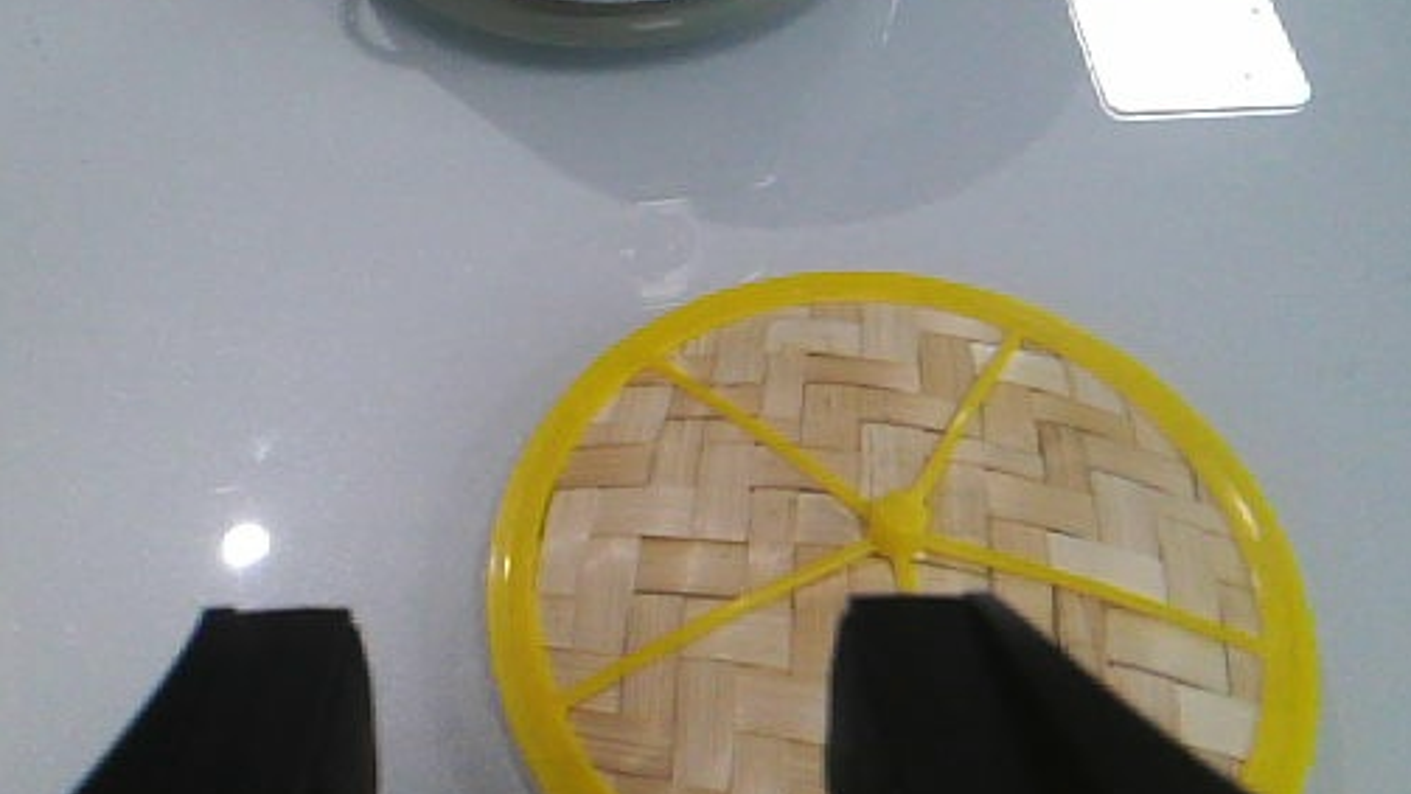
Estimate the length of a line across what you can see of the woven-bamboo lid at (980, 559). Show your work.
Physical span: about 21.9 cm
Opposite edges: (538, 783), (1219, 439)
Span in the image = sqrt((1219 - 538)^2 + (783 - 439)^2) = 763 px
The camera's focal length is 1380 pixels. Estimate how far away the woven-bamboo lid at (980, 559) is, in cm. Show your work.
Distance = focal length * physical span / span in the image = 1380 * 21.9 / 763 = 39.6 cm
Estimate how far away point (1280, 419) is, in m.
0.43
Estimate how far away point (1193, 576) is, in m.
0.37
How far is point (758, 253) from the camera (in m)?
0.48
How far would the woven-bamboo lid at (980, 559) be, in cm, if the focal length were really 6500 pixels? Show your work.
Distance = focal length * physical span / span in the image = 6500 * 21.9 / 763 = 186.6 cm
